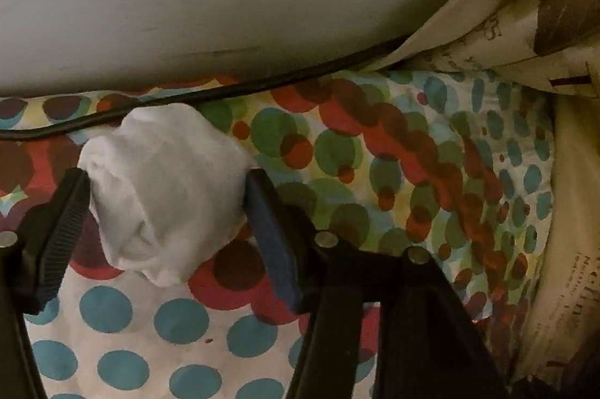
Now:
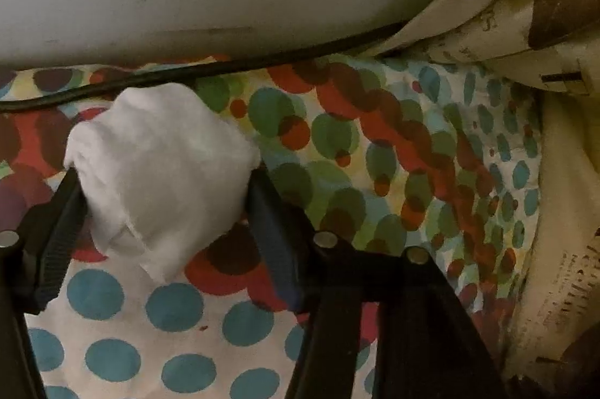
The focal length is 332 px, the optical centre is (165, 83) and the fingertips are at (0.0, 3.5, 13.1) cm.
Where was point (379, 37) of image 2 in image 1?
[383, 52]
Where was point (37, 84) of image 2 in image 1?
[47, 112]
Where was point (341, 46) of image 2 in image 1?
[345, 62]
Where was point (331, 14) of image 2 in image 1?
[331, 33]
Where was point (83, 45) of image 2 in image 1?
[90, 72]
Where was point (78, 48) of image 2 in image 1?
[86, 74]
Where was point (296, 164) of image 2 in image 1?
[299, 182]
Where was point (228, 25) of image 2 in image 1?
[232, 47]
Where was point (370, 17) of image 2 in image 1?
[371, 32]
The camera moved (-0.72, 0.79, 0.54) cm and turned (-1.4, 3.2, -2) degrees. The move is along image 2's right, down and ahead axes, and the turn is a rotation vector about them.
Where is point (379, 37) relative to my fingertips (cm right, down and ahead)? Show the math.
In image 1: (383, 52)
Lens distortion: too large to triangulate
Depth ≈ 13.8 cm
Right of the camera ≈ 10.6 cm
Down from the camera ≈ -2.3 cm
Offset = (right, down, depth) - fingertips = (10.6, -2.3, 13.8) - (0.0, 3.5, 13.1) = (10.6, -5.8, 0.7) cm
Between the fingers? no
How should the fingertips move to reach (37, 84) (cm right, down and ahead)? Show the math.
In image 1: (47, 112)
Lens distortion: small
With the camera's turn undone = (47, 112) rotated by (1.4, -3.2, 2) degrees = (25, 100)
Shift in y = 100 - 84 = 16 px
Pixels from centre = 100 - 83 = 17 px
Depth = (focal length * move down - pixels from centre * move ahead) / shift = (332 * 0.79 - 17 * 0.54) / 16 = (262.28 - 9.18) / 16 = 253.1 / 16 = 15.8 cm
Right of the camera ≈ -6.4 cm
Down from the camera ≈ 0.0 cm
Offset = (right, down, depth) - fingertips = (-6.4, 0.0, 15.8) - (0.0, 3.5, 13.1) = (-6.4, -3.5, 2.7) cm
Between the fingers? no
